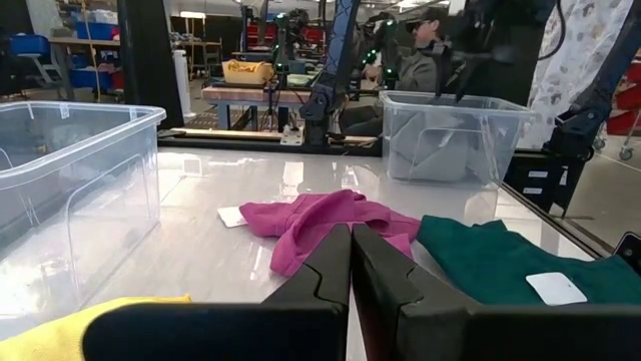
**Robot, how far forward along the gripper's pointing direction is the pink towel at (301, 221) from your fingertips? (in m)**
around 0.228 m

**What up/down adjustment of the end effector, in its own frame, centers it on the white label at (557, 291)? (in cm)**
down by 16.2 cm

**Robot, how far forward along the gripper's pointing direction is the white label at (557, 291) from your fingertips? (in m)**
around 0.178 m

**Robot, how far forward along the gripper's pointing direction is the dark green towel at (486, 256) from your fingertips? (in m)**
around 0.223 m

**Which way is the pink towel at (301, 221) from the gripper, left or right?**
left

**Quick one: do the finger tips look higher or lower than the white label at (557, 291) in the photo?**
higher

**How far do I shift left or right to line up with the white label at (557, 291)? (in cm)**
right by 23.2 cm

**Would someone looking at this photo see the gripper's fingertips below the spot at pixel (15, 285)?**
no

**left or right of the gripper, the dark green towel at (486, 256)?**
right

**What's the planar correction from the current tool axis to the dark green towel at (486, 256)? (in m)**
right by 0.176 m; down by 0.148 m

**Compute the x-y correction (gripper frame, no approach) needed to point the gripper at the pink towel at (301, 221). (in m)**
left by 0.034 m; down by 0.106 m

